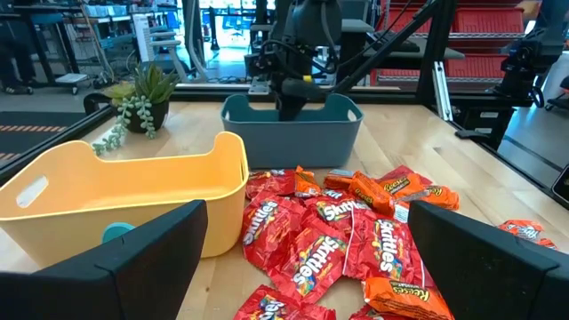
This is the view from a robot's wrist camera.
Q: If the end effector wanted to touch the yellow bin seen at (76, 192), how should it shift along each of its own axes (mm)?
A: 249 millimetres to the left / 85 millimetres down / 194 millimetres forward
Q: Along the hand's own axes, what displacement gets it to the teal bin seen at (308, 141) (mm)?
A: 19 millimetres to the right / 54 millimetres down / 293 millimetres forward
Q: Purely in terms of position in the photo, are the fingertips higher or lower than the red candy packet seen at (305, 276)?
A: higher
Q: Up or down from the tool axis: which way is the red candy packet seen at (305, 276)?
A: down
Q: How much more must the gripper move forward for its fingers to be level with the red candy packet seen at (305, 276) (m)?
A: roughly 0.106 metres
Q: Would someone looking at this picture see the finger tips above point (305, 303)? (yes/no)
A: yes
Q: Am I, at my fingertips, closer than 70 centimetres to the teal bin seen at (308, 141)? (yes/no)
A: yes
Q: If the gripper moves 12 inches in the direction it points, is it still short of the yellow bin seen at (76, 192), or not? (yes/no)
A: no
